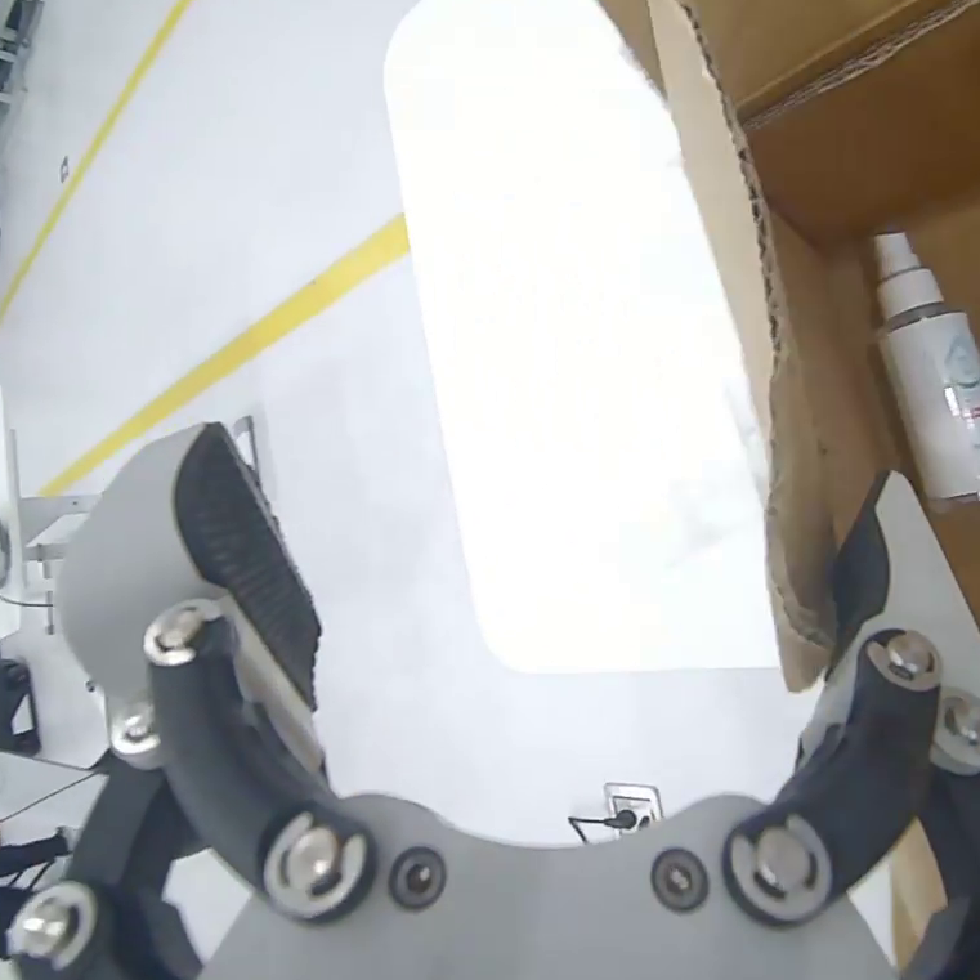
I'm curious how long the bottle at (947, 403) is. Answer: 13.5 centimetres.
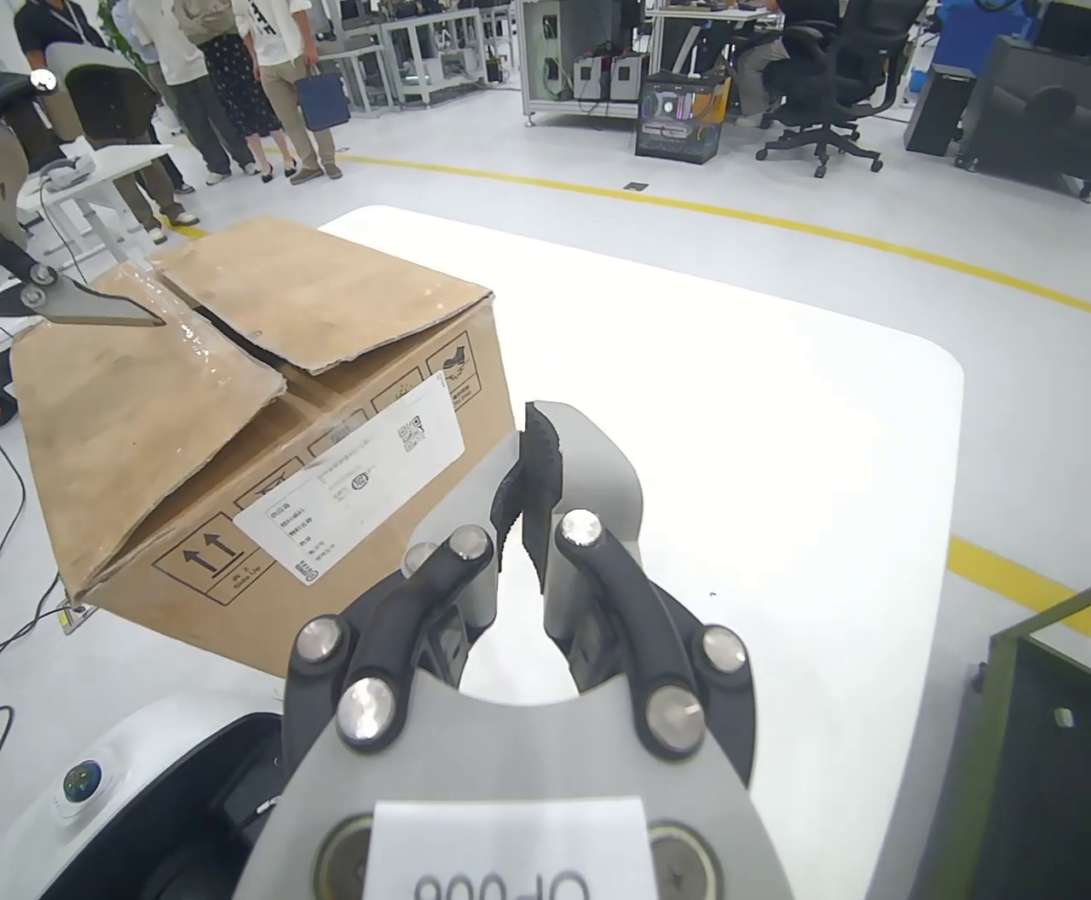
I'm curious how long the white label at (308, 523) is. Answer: 12.7 centimetres.
